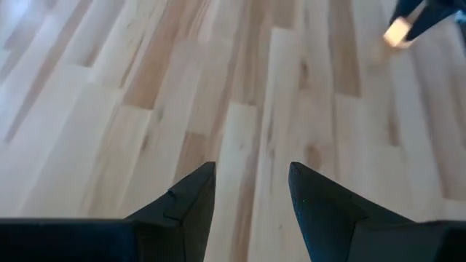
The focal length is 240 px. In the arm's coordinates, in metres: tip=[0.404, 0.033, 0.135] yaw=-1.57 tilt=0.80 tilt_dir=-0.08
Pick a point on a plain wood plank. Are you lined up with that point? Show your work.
Plain wood plank: pixel (23, 159)
Spot straight below the gripper: (233, 214)
Gap right in the image ≈ -0.221 m
Gap up in the image ≈ 0.052 m
Image right, in the arm's axes = (cos(yaw), sin(yaw)) = (cos(-1.57), sin(-1.57)) = (0.001, -1.000)
Image up, in the arm's axes = (-sin(yaw), cos(yaw)) = (1.000, 0.001)
Move = gap right × image right + gap up × image up = -0.221 × (0.001, -1.000) + 0.052 × (1.000, 0.001) = (0.052, 0.221) m
Goal = tip + move = (0.404, 0.033) + (0.052, 0.221) = (0.456, 0.254) m
Distance to move = √(0.052² + 0.221²) = 0.227 m
Lined up (within 0.02 m)? 0.227 ≥ 0.02, so no
